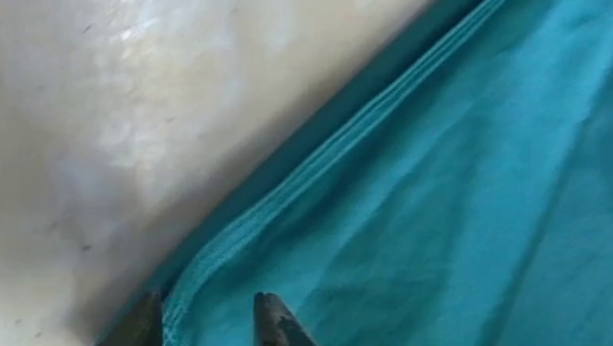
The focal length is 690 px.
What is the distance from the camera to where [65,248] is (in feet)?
0.49

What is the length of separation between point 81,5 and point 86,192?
0.133 feet

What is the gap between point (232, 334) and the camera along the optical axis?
0.615 ft

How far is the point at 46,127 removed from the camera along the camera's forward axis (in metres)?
0.14

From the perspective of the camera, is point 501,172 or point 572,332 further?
point 572,332

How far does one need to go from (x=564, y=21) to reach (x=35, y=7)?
0.16 meters

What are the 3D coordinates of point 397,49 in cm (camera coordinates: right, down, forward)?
(2.3, -3.2, 19.0)

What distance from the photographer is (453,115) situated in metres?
0.21

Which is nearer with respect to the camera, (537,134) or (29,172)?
(29,172)

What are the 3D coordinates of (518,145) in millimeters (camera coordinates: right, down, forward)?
(68, -9, 236)

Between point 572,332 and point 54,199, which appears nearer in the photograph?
point 54,199

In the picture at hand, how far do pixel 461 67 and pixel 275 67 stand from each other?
63mm

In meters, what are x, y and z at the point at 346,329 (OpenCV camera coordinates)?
(0.012, 0.049, 0.218)

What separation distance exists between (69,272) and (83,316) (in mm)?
14

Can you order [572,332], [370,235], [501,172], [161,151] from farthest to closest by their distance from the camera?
[572,332] → [501,172] → [370,235] → [161,151]

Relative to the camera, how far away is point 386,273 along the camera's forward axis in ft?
0.72

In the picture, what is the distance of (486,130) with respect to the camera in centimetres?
22.4

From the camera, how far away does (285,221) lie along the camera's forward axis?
185 mm

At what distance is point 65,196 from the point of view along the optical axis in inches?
5.73

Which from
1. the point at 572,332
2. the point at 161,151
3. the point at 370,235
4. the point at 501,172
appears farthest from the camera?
the point at 572,332

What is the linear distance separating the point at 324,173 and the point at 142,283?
5.7 cm

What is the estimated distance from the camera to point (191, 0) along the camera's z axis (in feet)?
0.49
